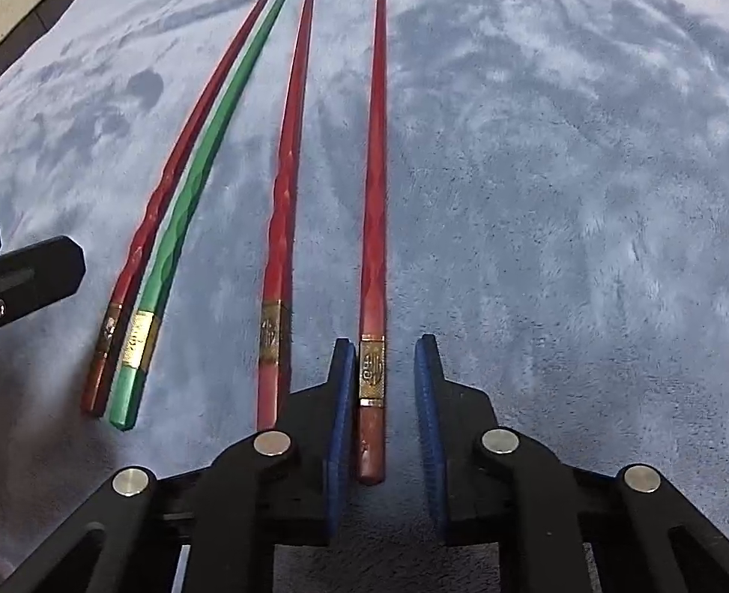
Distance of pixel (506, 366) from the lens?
12.2 cm
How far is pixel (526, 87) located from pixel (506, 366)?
11.5 cm
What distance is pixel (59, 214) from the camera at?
18.1 cm
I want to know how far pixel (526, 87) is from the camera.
16.6 cm
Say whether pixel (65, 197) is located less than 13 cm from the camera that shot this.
no
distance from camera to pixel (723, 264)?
11.9 cm
